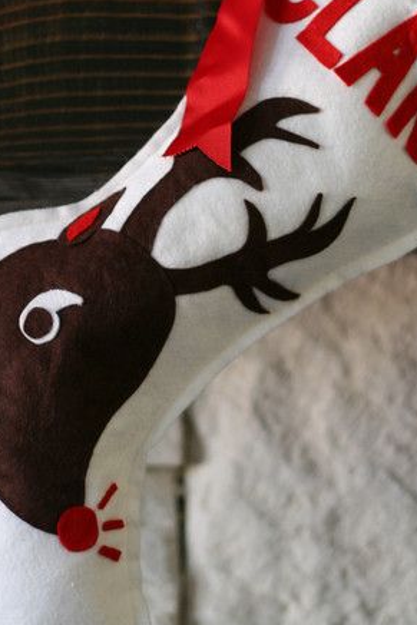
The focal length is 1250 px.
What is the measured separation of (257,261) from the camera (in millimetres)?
708

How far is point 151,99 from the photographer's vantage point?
2.48 ft

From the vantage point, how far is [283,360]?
1.00m

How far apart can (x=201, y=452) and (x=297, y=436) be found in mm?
77

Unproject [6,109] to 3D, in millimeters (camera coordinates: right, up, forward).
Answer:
(-123, 124, 758)

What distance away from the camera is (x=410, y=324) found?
3.30 feet

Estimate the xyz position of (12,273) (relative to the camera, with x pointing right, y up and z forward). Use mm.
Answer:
(-114, 23, 726)

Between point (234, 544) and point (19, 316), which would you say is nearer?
point (19, 316)

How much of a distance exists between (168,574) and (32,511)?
0.96 ft

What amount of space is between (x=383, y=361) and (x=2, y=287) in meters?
0.38

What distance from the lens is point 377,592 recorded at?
99 centimetres

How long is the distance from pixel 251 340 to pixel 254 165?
11cm

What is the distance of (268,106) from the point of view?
70 cm

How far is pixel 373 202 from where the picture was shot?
71cm

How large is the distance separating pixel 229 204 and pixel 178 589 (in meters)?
0.40

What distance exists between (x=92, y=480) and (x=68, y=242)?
14cm

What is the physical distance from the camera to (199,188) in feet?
2.29

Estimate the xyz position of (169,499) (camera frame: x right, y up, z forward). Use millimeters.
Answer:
(-30, -146, 992)

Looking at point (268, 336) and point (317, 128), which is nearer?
point (317, 128)

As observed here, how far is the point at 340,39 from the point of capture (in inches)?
27.2
